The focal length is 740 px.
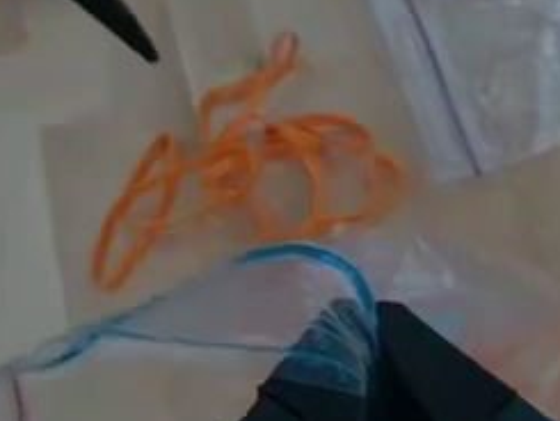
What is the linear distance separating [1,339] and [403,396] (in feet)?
1.052

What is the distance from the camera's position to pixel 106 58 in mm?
410

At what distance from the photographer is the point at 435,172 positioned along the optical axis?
1.107ft

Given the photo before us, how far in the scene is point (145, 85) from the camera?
39.6cm

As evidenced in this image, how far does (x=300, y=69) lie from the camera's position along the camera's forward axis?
0.377 metres

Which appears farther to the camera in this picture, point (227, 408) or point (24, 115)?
point (24, 115)

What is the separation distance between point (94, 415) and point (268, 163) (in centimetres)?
14.1

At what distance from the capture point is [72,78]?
0.410 m

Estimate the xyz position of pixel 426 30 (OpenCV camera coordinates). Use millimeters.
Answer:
(73, -90, 368)

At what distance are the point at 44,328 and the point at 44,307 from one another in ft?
0.034

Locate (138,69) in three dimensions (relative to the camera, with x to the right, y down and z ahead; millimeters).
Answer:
(-77, -77, 402)

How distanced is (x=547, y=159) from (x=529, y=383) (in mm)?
100

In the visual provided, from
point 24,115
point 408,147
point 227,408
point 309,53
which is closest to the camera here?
point 227,408

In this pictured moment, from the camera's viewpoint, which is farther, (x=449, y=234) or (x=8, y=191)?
(x=8, y=191)

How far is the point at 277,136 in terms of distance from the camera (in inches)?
14.29

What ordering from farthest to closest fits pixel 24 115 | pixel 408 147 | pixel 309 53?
pixel 24 115 → pixel 309 53 → pixel 408 147

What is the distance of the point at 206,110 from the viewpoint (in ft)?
1.246

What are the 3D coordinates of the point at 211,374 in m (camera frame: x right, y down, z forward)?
(-0.030, 0.072, 0.325)

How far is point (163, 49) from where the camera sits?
0.403m

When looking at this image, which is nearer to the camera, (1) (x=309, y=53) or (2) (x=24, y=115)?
(1) (x=309, y=53)

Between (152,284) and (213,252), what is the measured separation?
0.033 metres

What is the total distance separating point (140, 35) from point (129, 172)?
0.453 feet

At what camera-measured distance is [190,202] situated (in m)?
0.361
